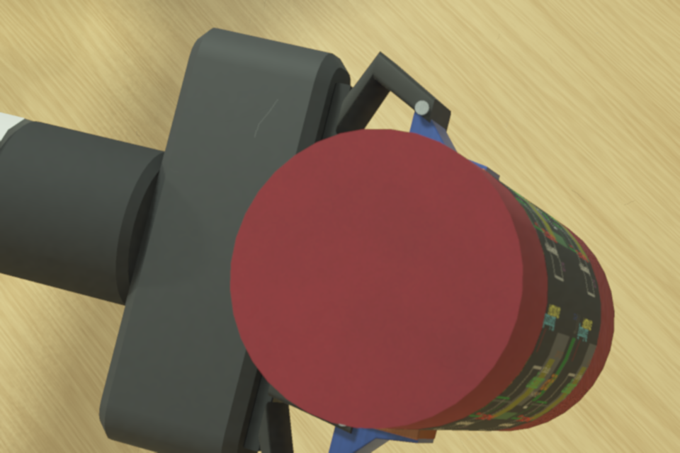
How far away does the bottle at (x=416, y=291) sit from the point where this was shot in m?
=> 0.516
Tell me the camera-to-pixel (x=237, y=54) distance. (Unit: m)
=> 0.676
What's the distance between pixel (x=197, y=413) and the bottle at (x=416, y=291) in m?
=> 0.170
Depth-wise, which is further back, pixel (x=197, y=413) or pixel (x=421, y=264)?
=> pixel (x=197, y=413)
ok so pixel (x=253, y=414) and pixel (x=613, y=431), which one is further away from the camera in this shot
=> pixel (x=613, y=431)
